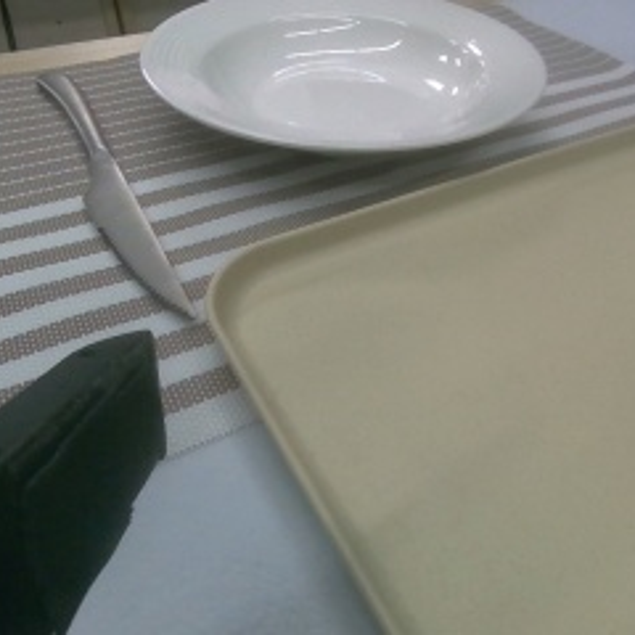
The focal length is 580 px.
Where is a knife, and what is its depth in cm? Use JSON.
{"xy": [115, 212], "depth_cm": 24.6}
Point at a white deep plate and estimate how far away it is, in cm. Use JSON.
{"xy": [326, 75], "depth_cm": 34.3}
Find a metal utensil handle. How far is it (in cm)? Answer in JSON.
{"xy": [51, 83], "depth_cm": 32.4}
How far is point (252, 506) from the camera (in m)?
0.16
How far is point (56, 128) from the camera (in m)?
0.30
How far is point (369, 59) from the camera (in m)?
0.36
